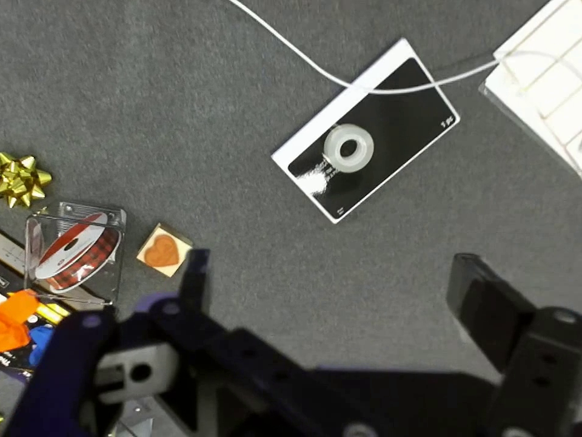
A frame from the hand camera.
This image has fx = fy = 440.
[request] Could you tell me how long the flat black-topped box is in the real world?
[reply] 19.4 centimetres
[request] So how far away from us is the table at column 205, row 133 in this picture?
[reply] 51.7 centimetres
[request] What's the distance between the flat black-topped box at column 387, row 122 and the table?
[reply] 21.1 centimetres
[request] Pick the nearer of the heart block and the plaid ribbon spool.
[reply] The plaid ribbon spool
